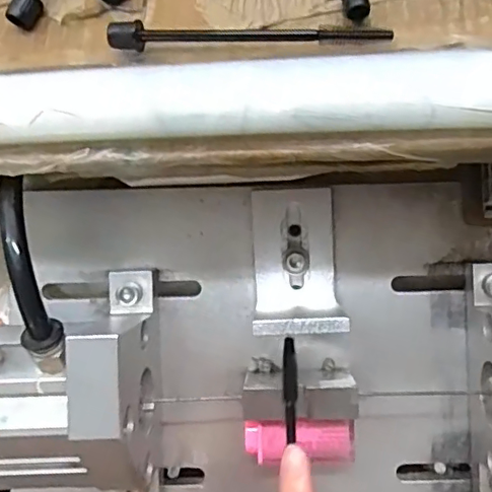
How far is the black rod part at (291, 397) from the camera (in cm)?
22.8
